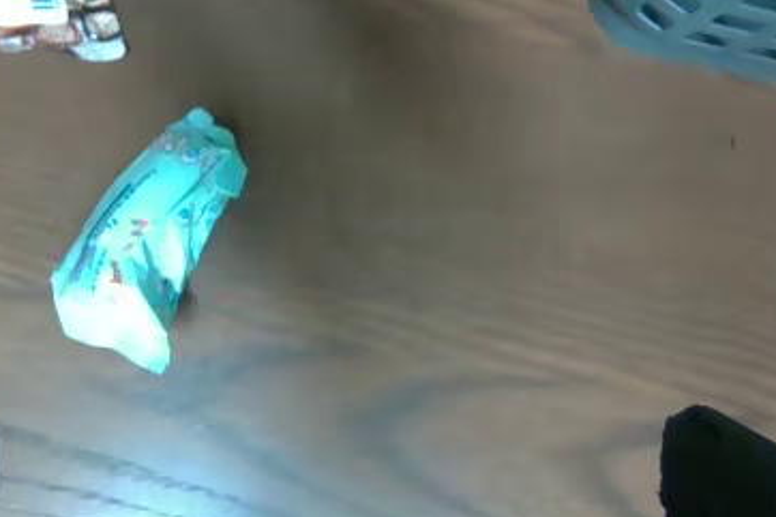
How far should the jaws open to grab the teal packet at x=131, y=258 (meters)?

Just about 0.05 meters.

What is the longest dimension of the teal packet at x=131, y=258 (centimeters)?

I'd put the teal packet at x=131, y=258 at 13 centimeters.

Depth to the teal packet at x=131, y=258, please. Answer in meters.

About 0.29 meters from the camera.

